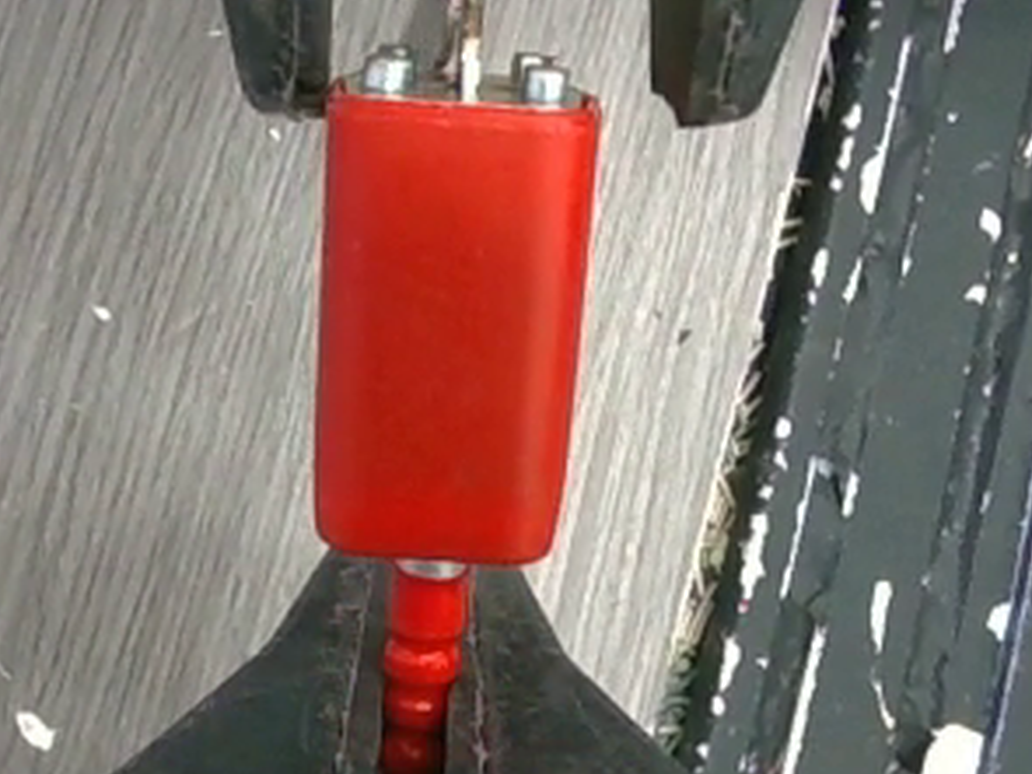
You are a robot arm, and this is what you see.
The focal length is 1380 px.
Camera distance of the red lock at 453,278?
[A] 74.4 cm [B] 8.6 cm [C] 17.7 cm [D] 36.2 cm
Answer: [B]
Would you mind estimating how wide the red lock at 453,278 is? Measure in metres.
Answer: 0.016 m
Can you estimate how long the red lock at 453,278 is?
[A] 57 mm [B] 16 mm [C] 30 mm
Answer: [C]
